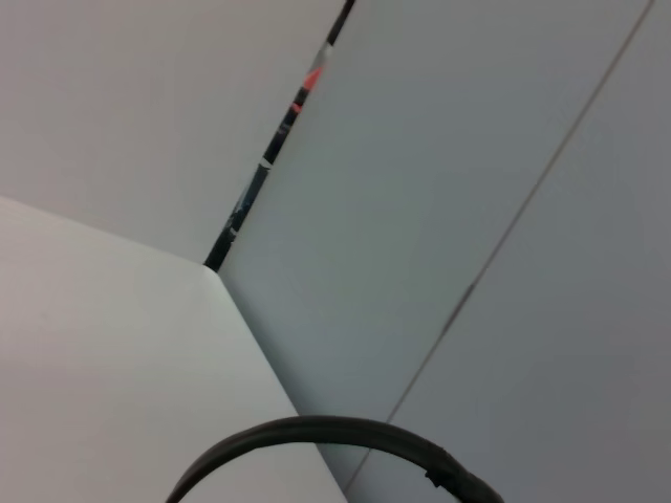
Pixel 384,247 has a depth from the camera of 60 cm.
Between pixel 208,346 and pixel 363,33, the object deeper in the scene is pixel 363,33.
The distance from the camera to pixel 191,368 comes out to 57 cm.
Pixel 397,388 has a depth from the camera of 54 cm.
The depth at pixel 38,417 is 41 cm.
Pixel 256,140 has a depth from the camera of 77 cm.
Between pixel 191,368 and pixel 397,388, the distance is 19 cm.
The straight-line distance between pixel 256,140 and pixel 363,33 is 18 cm.
